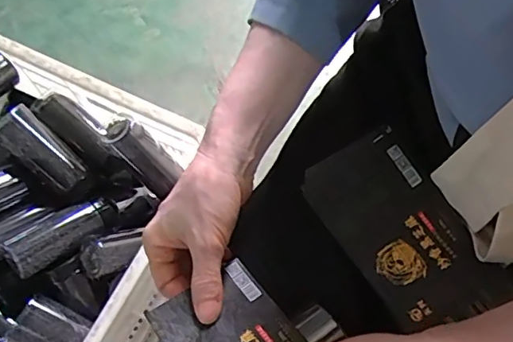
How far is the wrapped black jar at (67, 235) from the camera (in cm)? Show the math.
Edge pixels: (10, 264), (111, 205)
Real size ≈ 17.5 cm
Size in the image = √((111 − 10)² + (264 − 205)²) = 117 px
Focal length ≈ 510 px
Distance = focal length × real size ÷ size in the image = 510 × 17.5 ÷ 117 = 76.3 cm
